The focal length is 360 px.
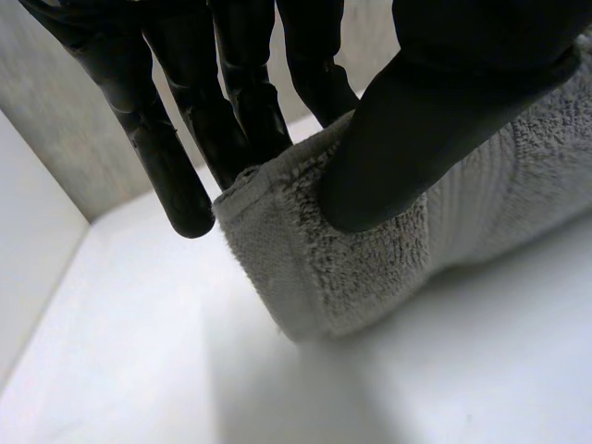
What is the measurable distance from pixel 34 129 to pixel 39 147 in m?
0.033

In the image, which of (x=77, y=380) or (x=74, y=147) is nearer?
(x=77, y=380)

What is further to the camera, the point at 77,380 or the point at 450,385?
the point at 77,380

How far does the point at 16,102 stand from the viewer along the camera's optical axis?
62.0cm

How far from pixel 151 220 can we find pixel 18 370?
0.909ft

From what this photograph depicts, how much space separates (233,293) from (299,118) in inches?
19.50

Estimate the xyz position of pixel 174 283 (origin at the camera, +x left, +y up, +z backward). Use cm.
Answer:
(14.8, -7.1, -43.7)

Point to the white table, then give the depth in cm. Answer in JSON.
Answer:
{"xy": [140, 370], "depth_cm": 34.2}

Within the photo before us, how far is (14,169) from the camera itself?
57.8 centimetres

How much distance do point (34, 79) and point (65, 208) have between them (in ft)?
0.741

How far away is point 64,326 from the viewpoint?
1.472ft

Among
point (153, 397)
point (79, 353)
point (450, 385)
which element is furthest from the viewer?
point (79, 353)

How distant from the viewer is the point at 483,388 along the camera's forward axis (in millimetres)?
222

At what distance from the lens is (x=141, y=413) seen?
0.992ft

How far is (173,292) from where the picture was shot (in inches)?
16.63

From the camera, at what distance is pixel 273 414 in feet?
0.850

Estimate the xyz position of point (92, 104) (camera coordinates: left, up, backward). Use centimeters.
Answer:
(37.2, 22.0, -65.3)

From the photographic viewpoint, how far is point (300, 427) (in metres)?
0.244

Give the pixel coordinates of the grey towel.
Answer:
(325, 268)
